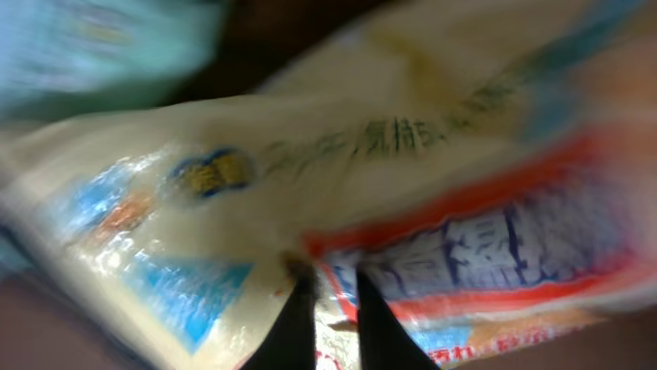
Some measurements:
Distance of the point at <129, 179> from the lens?
[a] 0.028 m
[b] 0.044 m
[c] 0.069 m
[d] 0.108 m
d
does the point at <445, 337> exceed 0.05 m in distance from the camera
[a] Yes
[b] No
a
Distance, the point at <477, 77> to the point at <473, 101> (metres)?
0.008 m
I want to know how far the point at <402, 194> is from the camera.
[a] 0.180 m
[b] 0.035 m
[c] 0.060 m
[d] 0.104 m
d
How far away from the viewer does the point at <270, 81> sit?
[a] 0.118 m
[b] 0.069 m
[c] 0.203 m
a
quick q: the point at <203, 154> under 0.18 m from the cam?
[a] Yes
[b] No
a
